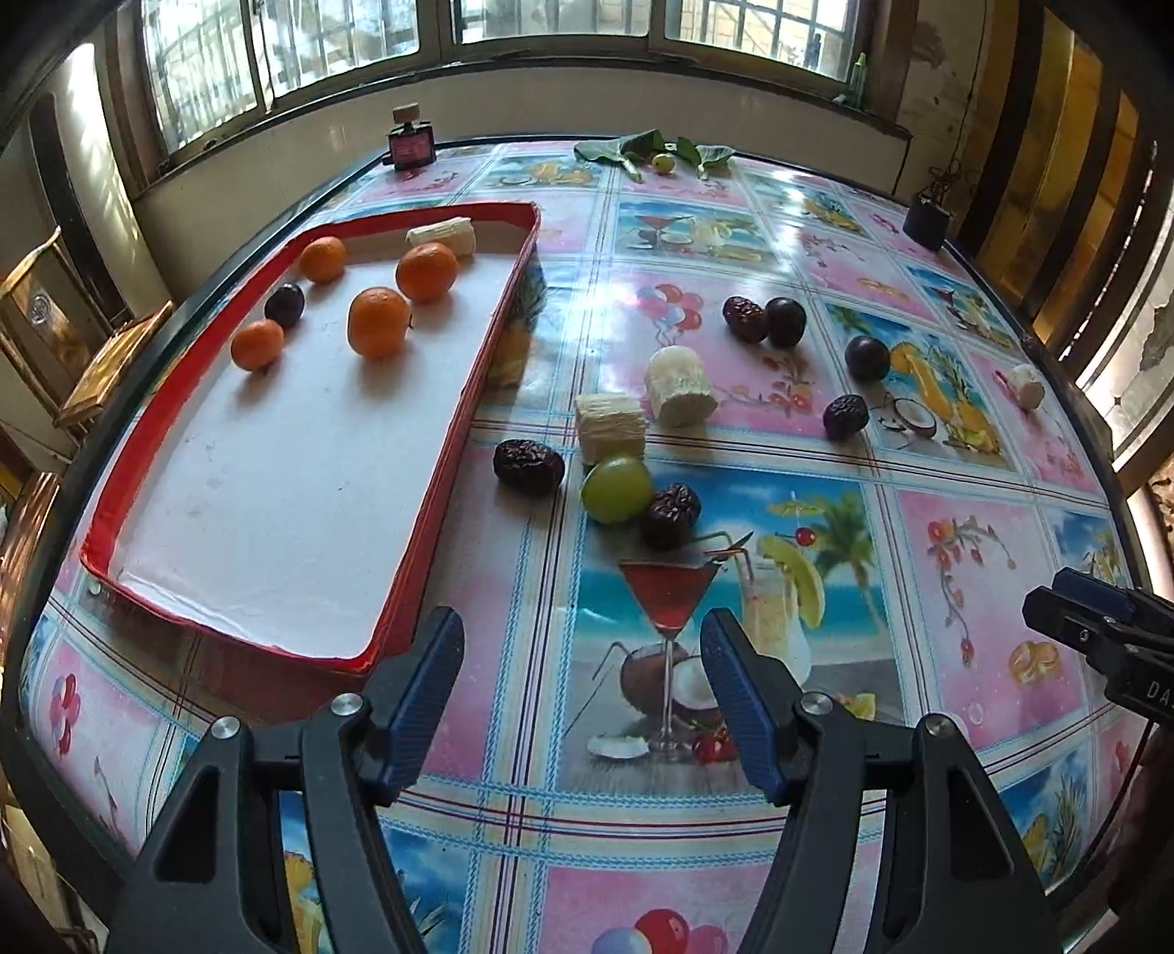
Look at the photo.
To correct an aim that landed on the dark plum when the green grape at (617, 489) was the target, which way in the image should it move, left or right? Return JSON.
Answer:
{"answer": "right"}
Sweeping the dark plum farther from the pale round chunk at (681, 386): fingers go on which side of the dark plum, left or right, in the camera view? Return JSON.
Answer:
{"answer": "right"}
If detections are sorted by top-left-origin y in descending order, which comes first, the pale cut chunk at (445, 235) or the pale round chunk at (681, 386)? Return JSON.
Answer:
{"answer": "the pale round chunk"}
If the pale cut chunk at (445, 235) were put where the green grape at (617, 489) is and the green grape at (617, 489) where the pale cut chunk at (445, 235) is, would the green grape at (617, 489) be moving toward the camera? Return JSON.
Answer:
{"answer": "no"}
